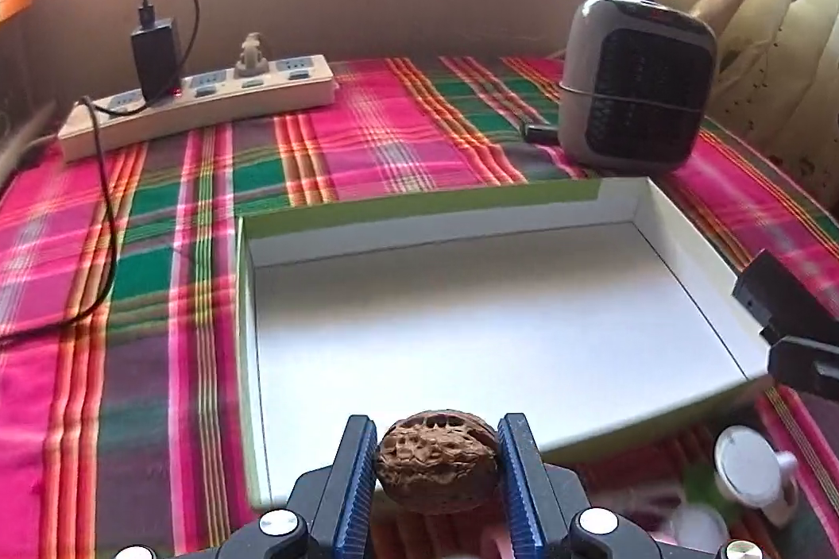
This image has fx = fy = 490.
the walnut at <436, 460> measured width (mm): 26
the box at <578, 306> to the walnut at <436, 460> straight line (mm): 164
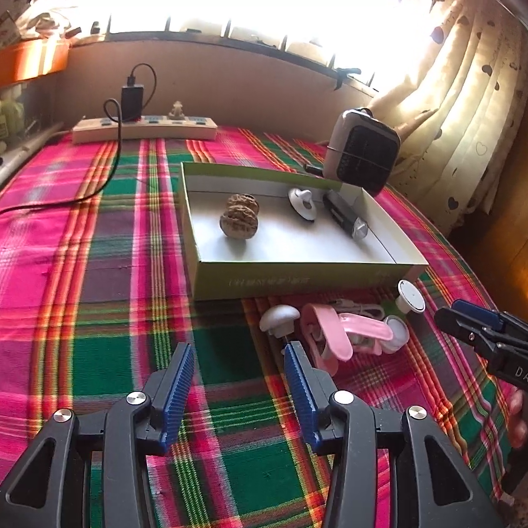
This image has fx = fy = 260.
the white mushroom-shaped hook at <276, 322> measured width (mm): 19
the white suction hook at <301, 202> to the shallow green-sided box at <350, 265> straight line (mm): 106
